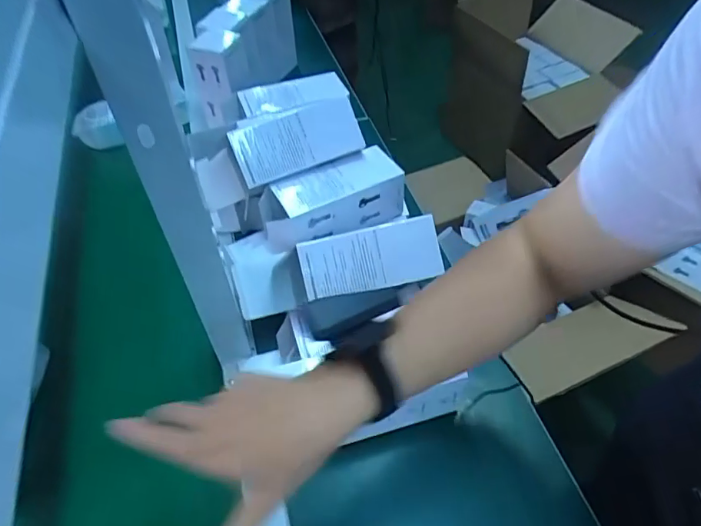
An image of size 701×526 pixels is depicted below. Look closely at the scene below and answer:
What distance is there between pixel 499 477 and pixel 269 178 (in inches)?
17.39

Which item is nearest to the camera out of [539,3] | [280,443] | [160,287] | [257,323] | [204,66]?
[280,443]

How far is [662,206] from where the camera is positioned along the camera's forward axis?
26.9 cm

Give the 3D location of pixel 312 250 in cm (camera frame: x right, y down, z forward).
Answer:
(-4.2, -1.4, 53.4)

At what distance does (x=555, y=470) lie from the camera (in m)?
0.556

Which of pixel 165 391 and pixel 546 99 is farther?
pixel 546 99

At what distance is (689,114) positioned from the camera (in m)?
0.233

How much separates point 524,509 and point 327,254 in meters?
0.361

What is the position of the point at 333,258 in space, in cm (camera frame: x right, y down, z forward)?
(-1.8, -0.6, 53.9)

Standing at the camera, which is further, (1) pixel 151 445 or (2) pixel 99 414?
(2) pixel 99 414

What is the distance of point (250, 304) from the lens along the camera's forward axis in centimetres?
58.1

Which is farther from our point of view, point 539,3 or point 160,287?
point 539,3

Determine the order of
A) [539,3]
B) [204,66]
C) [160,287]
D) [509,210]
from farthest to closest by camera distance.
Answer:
[539,3], [509,210], [204,66], [160,287]

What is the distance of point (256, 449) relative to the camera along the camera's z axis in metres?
0.330

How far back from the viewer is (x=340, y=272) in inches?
21.35

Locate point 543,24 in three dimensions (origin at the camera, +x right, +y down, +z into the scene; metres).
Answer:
(0.725, -0.895, 1.832)

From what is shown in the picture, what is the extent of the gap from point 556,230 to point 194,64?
2.093 ft

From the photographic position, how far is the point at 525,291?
1.253ft

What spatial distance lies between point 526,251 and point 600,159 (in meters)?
0.089

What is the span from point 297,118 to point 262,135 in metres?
0.047

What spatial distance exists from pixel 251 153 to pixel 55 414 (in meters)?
0.354

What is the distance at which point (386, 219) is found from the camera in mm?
658

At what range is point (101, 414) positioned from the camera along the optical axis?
53.0 centimetres
